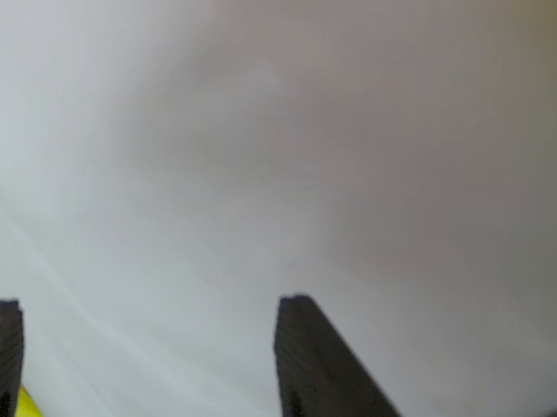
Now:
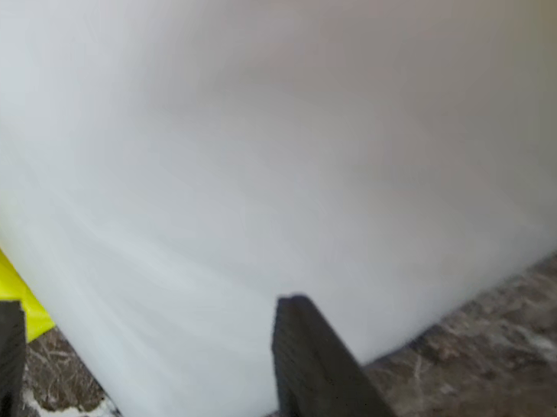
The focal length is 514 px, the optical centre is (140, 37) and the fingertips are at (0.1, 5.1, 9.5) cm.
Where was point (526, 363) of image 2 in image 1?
out of view
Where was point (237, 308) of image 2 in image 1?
[239, 409]
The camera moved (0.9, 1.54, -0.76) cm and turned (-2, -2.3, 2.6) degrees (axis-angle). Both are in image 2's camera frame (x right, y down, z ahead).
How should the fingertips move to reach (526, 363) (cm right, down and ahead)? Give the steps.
Same point in image 1: out of view, so can't triangulate
Depth ≈ 13.6 cm
Right of the camera ≈ 10.2 cm
Down from the camera ≈ 8.0 cm
Offset = (right, down, depth) − fingertips = (10.2, 8.0, 13.6) − (0.1, 5.1, 9.5) = (10.1, 2.9, 4.1) cm
Between the fingers? no
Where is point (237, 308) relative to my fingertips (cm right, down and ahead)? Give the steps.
Same point in image 1: (239, 409)
Lens distortion: small
Corrected for the turn = (239, 409) rotated by (2, 2.3, -2.6) degrees = (274, 380)
Shift in y = 380 − 308 = 72 px
Pixels from centre = 380 − 37 = 343 px
Depth = (focal length × move down − pixels from centre × move ahead) / shift = (514 × 1.54 − 343 × (-0.76)) / 72 = (791.56 − (-260.68)) / 72 = 1052.24 / 72 = 14.6 cm
Right of the camera ≈ 2.7 cm
Down from the camera ≈ 7.2 cm
Offset = (right, down, depth) − fingertips = (2.7, 7.2, 14.6) − (0.1, 5.1, 9.5) = (2.6, 2.1, 5.1) cm
Between the fingers? no
